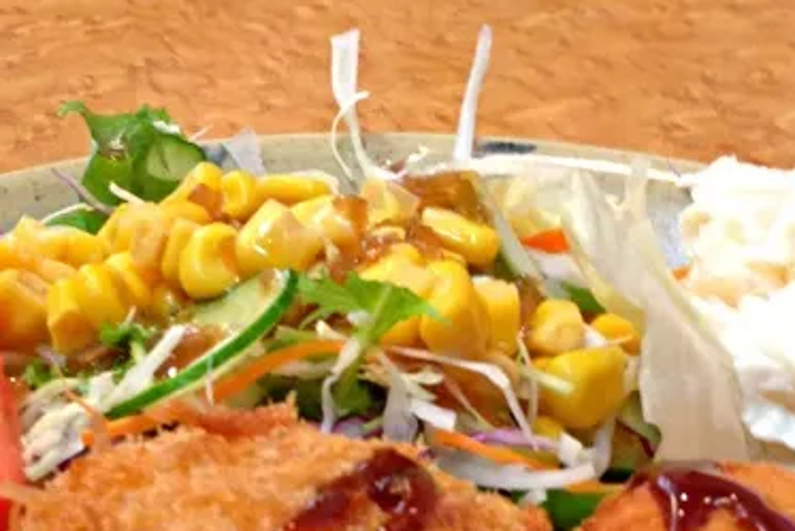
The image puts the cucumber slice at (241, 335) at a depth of 337 mm.
